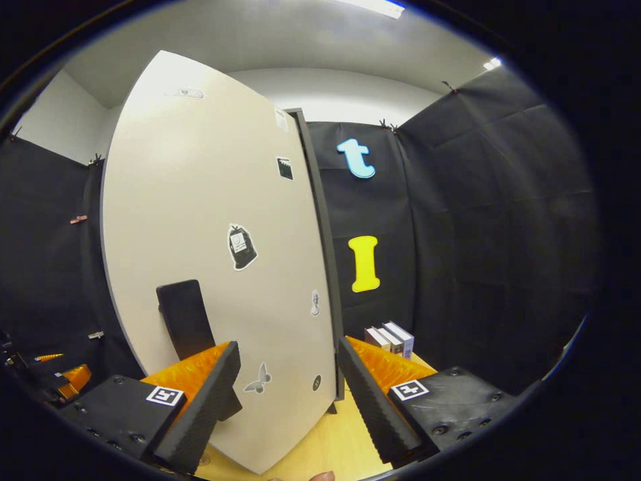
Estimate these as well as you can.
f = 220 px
<question>depth from camera for the surface at <311, 87>
A. 1212 millimeters
B. 658 millimeters</question>
<answer>A. 1212 millimeters</answer>
<question>Please report the distance between the lens and the surface at <293, 188>.
A. 338 millimeters
B. 744 millimeters
C. 154 millimeters
D. 70 millimeters</question>
<answer>A. 338 millimeters</answer>
<question>Give me the depth of the surface at <396, 224>.
A. 686 millimeters
B. 1140 millimeters
C. 1894 millimeters
D. 413 millimeters</question>
<answer>B. 1140 millimeters</answer>
<question>I want to know how far the surface at <297, 89> is from the surface at <363, 267>.
A. 2084 millimeters
B. 1405 millimeters</question>
<answer>B. 1405 millimeters</answer>
<question>What's the z-distance of the surface at <353, 314> from the camera?
A. 650 millimeters
B. 1030 millimeters</question>
<answer>B. 1030 millimeters</answer>
